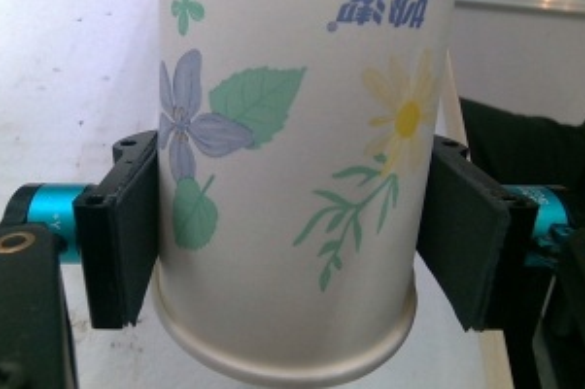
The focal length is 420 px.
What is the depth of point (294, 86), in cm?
6.6
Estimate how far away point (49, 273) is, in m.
0.06
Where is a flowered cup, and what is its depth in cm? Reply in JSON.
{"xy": [306, 6], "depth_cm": 6.2}
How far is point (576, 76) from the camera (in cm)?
93.1
